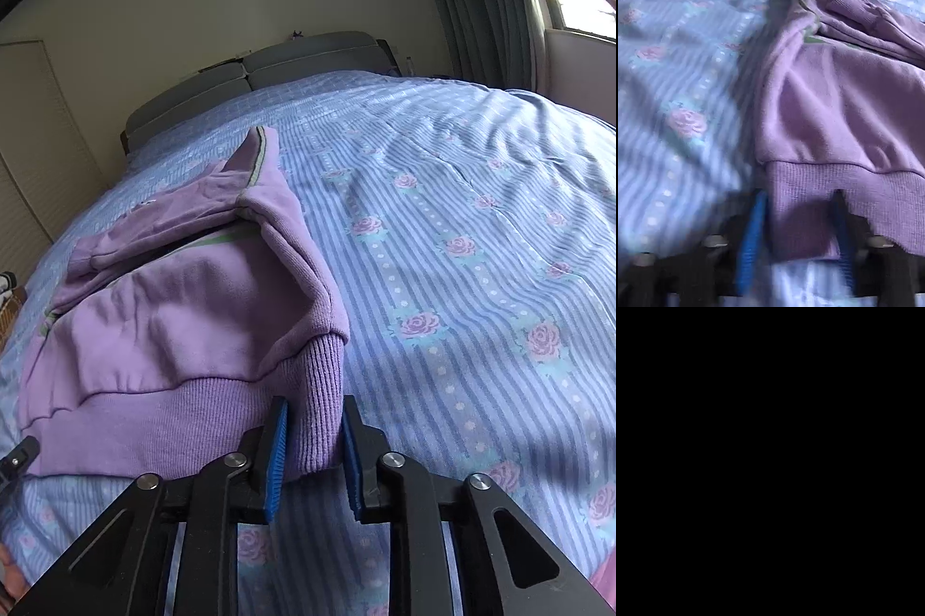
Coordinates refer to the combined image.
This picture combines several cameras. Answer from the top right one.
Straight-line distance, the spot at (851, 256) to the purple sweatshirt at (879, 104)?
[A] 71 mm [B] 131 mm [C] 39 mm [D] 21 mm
B
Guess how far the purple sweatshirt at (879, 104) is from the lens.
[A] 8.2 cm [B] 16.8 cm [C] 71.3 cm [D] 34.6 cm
B
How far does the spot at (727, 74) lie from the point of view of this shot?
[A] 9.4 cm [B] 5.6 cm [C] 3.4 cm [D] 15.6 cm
D
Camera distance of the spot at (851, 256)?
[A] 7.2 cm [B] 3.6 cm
A
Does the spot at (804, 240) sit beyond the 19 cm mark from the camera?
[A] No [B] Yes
A
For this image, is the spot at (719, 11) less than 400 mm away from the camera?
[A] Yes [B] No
A
